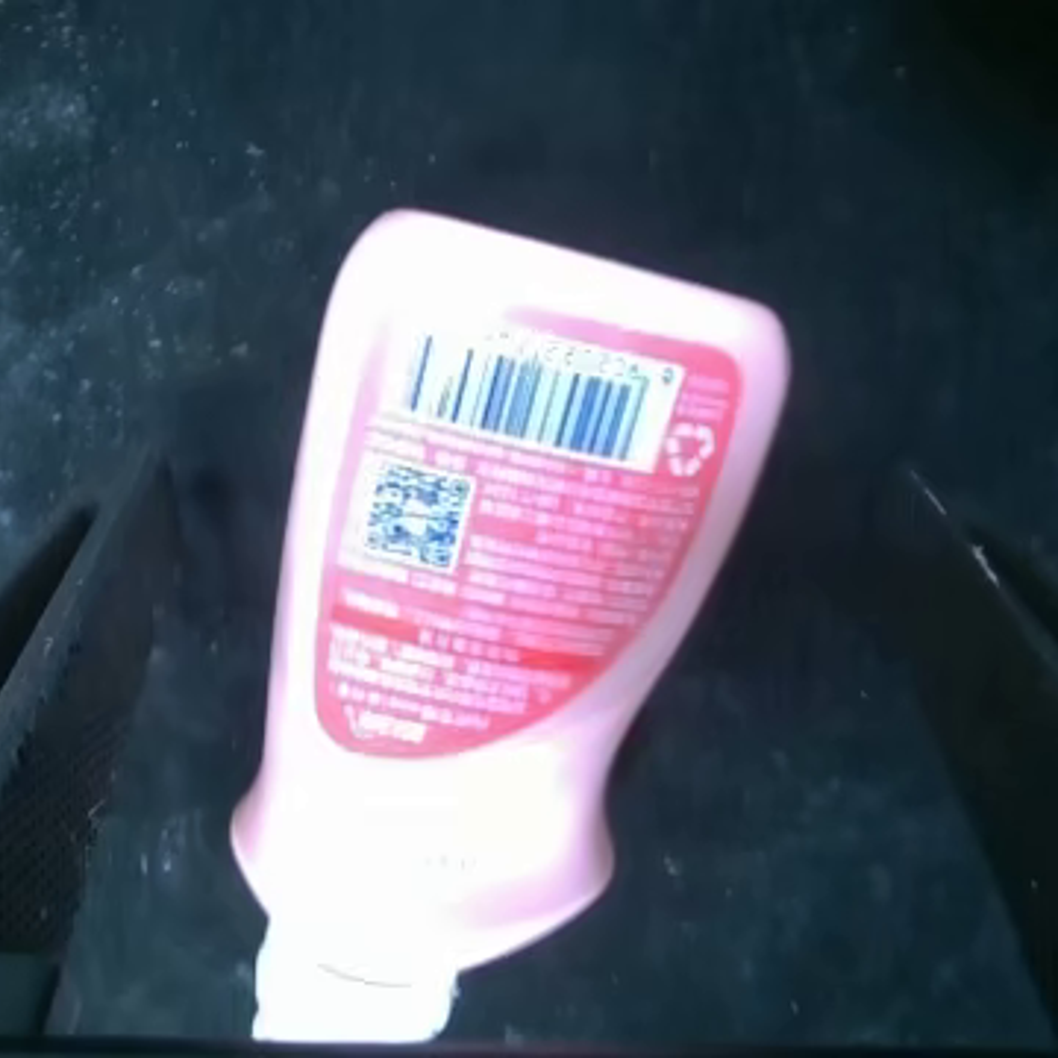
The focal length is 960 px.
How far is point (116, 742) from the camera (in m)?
0.106
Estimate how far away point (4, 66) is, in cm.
11.7
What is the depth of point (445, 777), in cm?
11.5
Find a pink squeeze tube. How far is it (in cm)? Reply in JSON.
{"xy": [548, 398], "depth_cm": 10.2}
